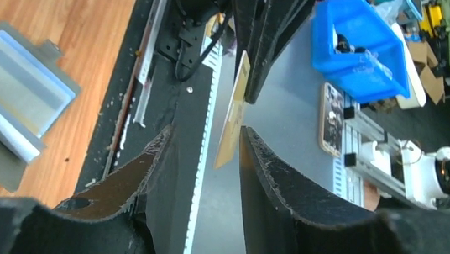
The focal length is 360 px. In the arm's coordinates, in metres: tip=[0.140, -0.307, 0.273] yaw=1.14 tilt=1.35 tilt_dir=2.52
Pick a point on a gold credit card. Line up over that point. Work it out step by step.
Gold credit card: pixel (238, 96)
Where the gripper would land: (23, 186)
Error right in the picture ≈ 0.042 m
Error up in the picture ≈ 0.033 m
Picture right, in the arm's axes = (cos(yaw), sin(yaw)) = (cos(1.14), sin(1.14)) = (0.418, 0.909)
Picture up, in the arm's axes = (-sin(yaw), cos(yaw)) = (-0.909, 0.418)
Move = error right × picture right + error up × picture up = 0.042 × (0.418, 0.909) + 0.033 × (-0.909, 0.418) = (-0.012, 0.052) m
Goal = tip + move = (0.140, -0.307) + (-0.012, 0.052) = (0.128, -0.255) m
Distance to move = √((-0.012)² + 0.052²) = 0.053 m
Lined up already (within 0.02 m)? 0.053 ≥ 0.02, so no
